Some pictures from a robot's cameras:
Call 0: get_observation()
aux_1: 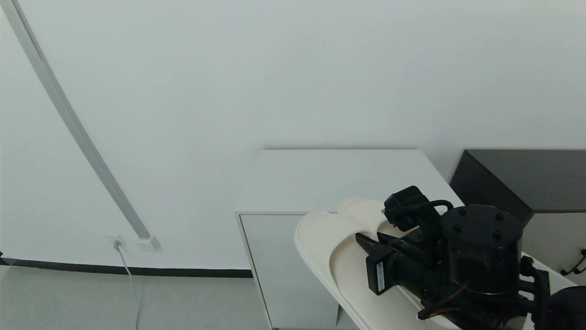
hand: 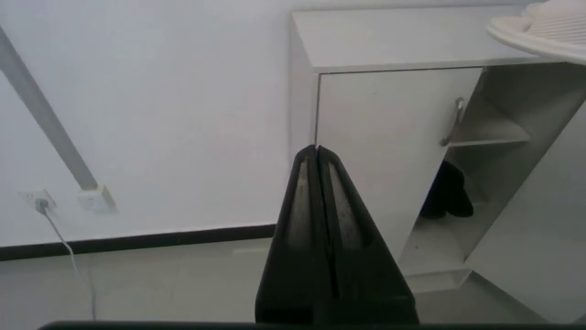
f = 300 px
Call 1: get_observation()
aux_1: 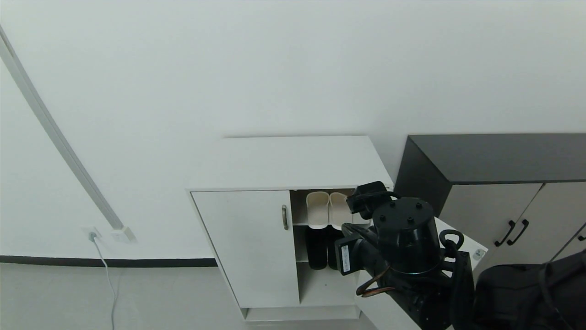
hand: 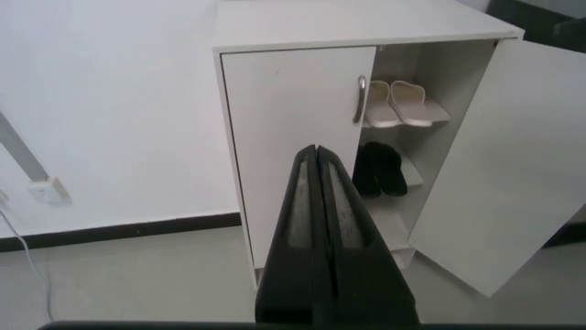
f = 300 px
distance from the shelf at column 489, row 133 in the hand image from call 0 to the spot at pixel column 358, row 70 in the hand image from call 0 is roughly 47 centimeters
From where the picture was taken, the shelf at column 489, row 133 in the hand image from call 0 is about 68 centimeters away.
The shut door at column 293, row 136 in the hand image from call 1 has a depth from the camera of 57 centimeters.
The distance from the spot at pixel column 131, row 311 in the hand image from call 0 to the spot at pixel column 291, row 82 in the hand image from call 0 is 88 centimeters.
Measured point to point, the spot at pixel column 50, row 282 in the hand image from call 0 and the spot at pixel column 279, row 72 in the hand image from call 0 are 106 centimeters apart.
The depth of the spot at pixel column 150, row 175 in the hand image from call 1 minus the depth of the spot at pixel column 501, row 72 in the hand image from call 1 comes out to 40 centimeters.
